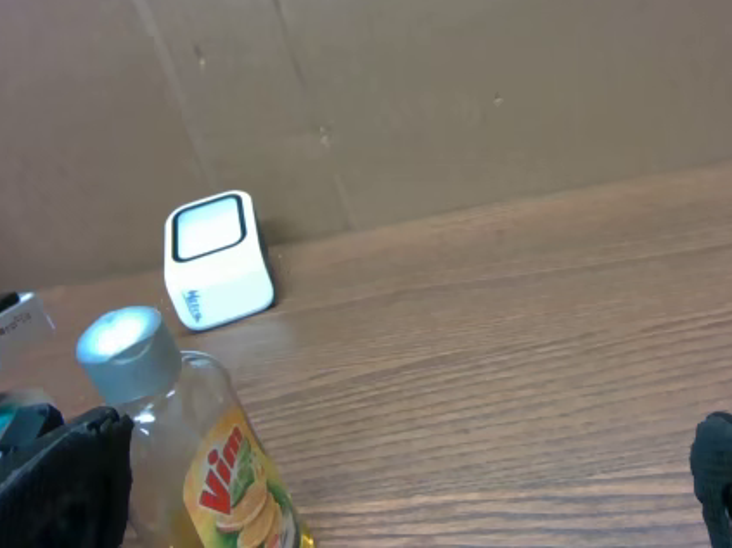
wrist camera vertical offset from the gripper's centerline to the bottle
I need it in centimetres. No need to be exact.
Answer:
down by 11 cm
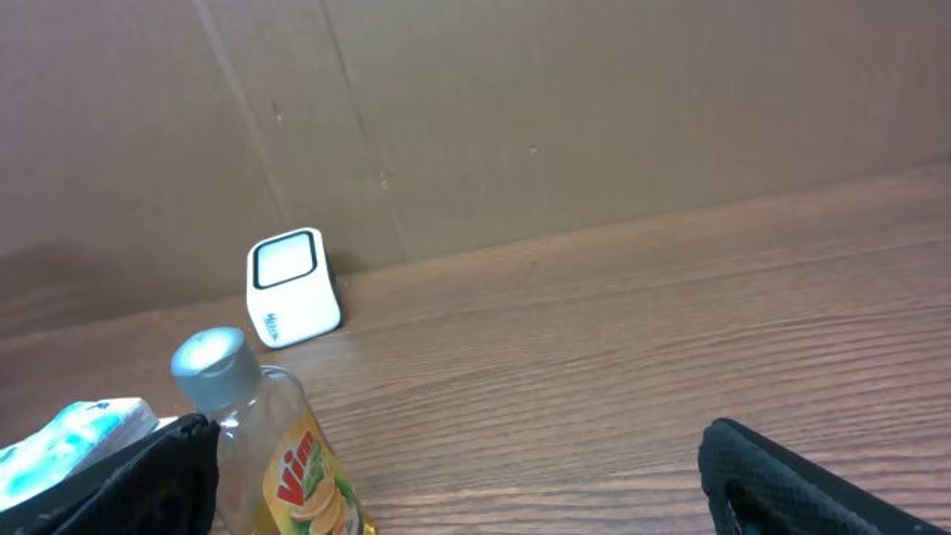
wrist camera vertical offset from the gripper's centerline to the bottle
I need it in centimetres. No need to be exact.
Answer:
down by 11 cm
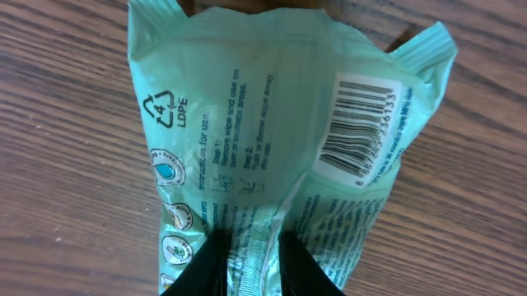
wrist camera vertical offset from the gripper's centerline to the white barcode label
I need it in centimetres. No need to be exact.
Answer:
up by 5 cm
